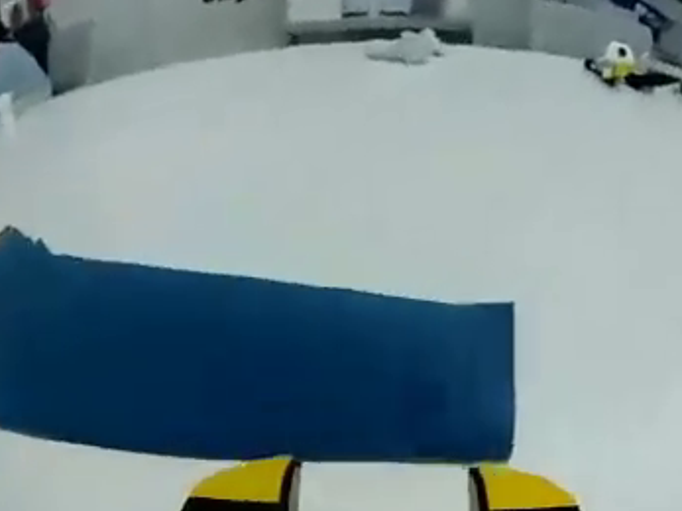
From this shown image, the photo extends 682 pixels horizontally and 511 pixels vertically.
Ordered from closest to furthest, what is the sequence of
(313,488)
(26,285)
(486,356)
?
(313,488) → (486,356) → (26,285)

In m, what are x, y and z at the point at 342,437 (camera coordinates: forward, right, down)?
(0.161, 0.000, 0.075)

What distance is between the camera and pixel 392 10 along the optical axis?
1912mm

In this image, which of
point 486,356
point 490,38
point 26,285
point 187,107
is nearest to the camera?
point 486,356

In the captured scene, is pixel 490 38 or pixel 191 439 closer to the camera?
pixel 191 439

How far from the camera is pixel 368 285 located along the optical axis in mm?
236

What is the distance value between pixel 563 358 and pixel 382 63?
66.8 centimetres

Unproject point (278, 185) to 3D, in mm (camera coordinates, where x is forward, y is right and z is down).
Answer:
(339, -52, -58)

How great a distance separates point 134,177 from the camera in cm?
38.3

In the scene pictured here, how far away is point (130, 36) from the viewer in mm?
2053

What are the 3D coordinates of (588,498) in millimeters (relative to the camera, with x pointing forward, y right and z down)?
(125, 98, 98)

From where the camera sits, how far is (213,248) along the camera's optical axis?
0.275 metres

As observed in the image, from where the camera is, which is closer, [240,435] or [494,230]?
[240,435]

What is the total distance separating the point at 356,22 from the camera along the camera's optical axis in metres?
1.756

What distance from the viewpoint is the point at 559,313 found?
0.208 m

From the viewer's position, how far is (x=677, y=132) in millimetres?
471

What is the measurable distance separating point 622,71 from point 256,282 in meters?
0.758

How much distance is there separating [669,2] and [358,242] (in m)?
3.367

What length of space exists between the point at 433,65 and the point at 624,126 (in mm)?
360

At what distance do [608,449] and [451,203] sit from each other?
207mm

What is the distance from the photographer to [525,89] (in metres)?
0.577

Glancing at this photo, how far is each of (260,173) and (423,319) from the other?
21.5 centimetres
